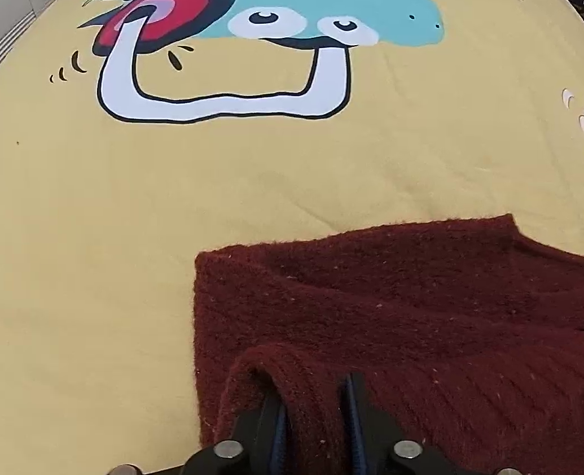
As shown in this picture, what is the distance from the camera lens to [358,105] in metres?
0.278

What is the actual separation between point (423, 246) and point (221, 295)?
118 millimetres

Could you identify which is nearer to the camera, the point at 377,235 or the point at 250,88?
the point at 377,235

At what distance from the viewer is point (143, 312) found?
0.198m

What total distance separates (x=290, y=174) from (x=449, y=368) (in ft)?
0.530

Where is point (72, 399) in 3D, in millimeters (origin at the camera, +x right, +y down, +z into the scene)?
(-143, 95, 172)

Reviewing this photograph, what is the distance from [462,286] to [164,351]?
0.597 ft

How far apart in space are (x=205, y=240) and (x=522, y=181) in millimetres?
258

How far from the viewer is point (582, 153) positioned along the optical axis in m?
0.284

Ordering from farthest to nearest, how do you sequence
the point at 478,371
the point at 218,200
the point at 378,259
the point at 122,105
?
1. the point at 122,105
2. the point at 218,200
3. the point at 378,259
4. the point at 478,371

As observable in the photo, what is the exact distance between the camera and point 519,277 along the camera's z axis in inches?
7.64

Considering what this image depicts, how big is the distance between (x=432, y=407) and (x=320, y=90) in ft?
0.845

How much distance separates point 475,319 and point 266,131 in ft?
0.643

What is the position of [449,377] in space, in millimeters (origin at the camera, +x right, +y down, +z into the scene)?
(77, 67, 148)

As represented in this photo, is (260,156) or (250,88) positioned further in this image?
(250,88)

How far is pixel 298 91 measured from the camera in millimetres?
283

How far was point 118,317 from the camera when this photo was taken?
196 millimetres

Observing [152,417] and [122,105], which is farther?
[122,105]

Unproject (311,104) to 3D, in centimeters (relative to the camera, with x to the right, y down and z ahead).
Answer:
(1.5, -11.1, 27.6)

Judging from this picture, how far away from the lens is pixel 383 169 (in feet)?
0.808

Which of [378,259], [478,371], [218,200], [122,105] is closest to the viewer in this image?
[478,371]

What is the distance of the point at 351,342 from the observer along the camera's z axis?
169mm

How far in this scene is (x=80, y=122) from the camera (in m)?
0.277
